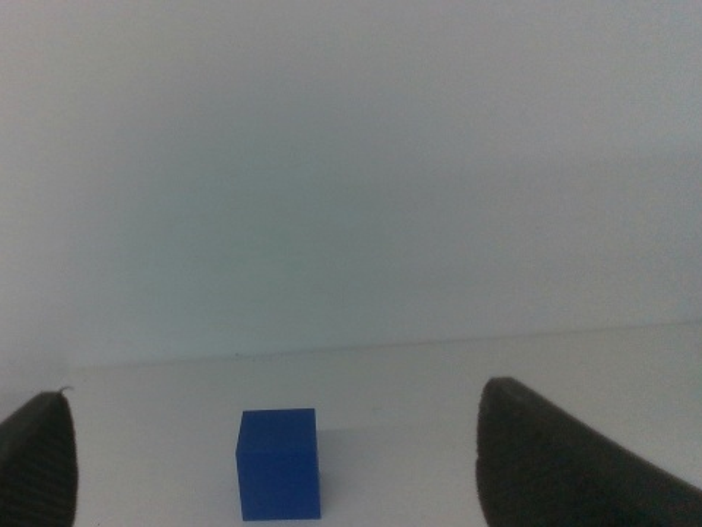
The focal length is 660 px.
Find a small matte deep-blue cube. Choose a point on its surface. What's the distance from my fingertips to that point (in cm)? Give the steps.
Where the fingertips would meet: pixel (275, 436), depth: about 11.9 cm
Small matte deep-blue cube: pixel (275, 453), depth: about 41.1 cm
Forward = object depth - fingertip depth = 41.1 - 11.9 = 29.2 cm
Right of the fingertips: about 1.0 cm
Down from the fingertips: about 8.6 cm
Distance = sqrt(forward^2 + right^2 + down^2) = sqrt(29.2^2 + 1.0^2 + 8.6^2) = 30.5 cm
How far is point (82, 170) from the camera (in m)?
0.603
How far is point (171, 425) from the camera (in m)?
0.556
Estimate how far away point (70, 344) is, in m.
0.657
